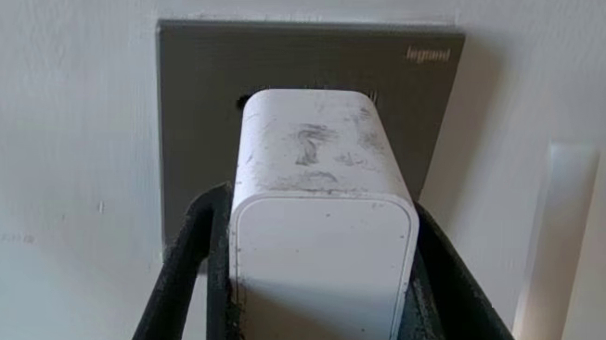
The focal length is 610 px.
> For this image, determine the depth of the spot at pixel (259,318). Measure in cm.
Roughly 10.2 centimetres.
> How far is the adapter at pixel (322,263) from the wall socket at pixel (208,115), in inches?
Roughly 3.8 inches.
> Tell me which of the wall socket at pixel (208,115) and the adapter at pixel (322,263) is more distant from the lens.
The wall socket.
